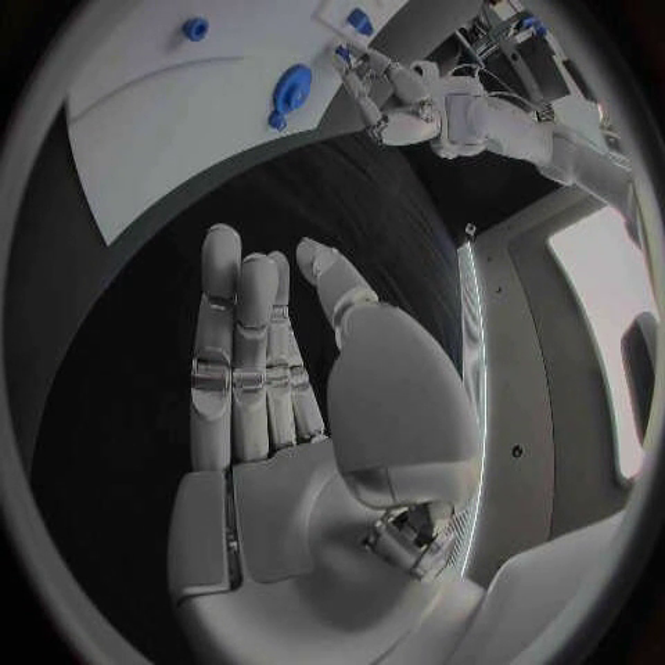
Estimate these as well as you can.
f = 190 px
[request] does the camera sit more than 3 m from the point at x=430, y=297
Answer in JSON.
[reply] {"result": false}
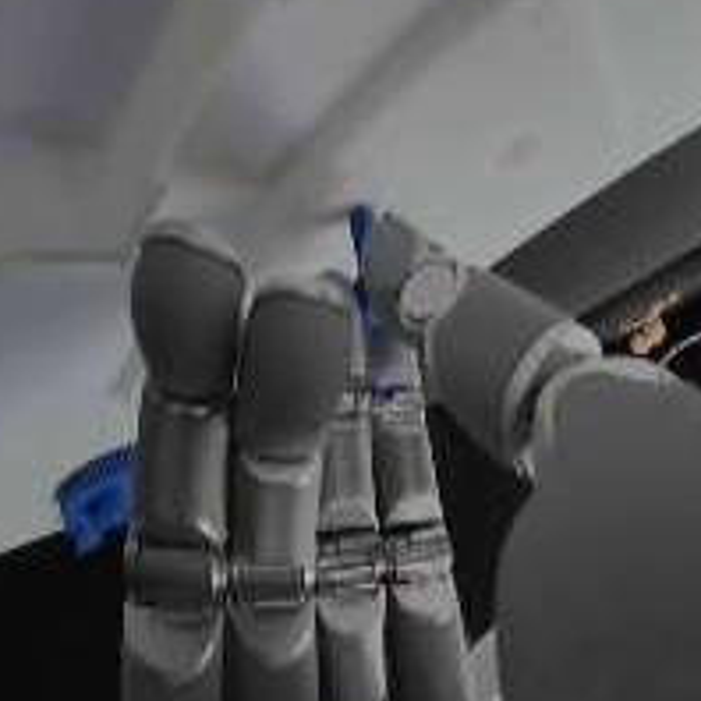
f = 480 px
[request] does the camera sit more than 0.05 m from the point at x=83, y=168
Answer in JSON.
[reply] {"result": true}
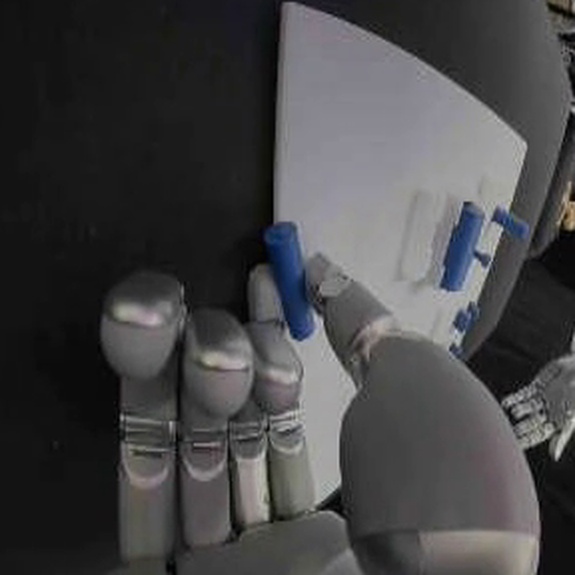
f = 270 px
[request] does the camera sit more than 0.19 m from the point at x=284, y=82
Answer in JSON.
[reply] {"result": false}
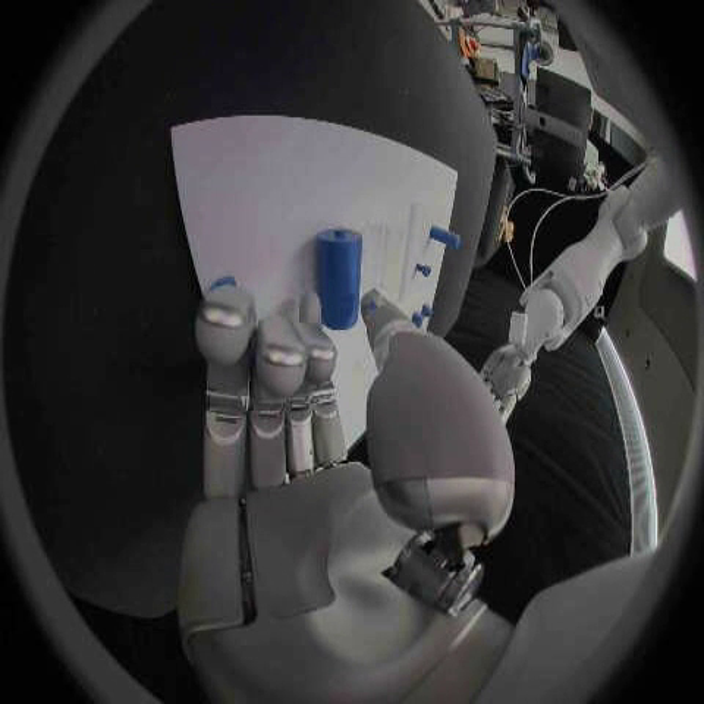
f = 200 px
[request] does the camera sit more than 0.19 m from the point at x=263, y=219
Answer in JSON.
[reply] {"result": false}
